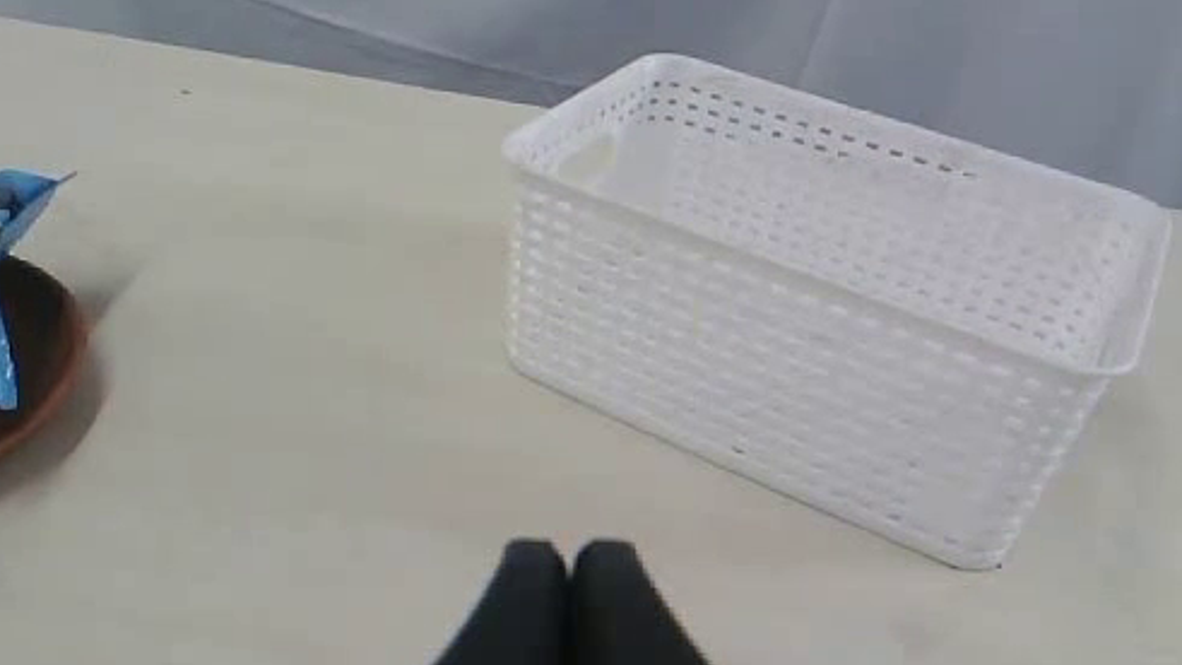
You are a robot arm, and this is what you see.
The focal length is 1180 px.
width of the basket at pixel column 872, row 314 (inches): 7.6
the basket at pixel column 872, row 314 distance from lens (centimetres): 36.0
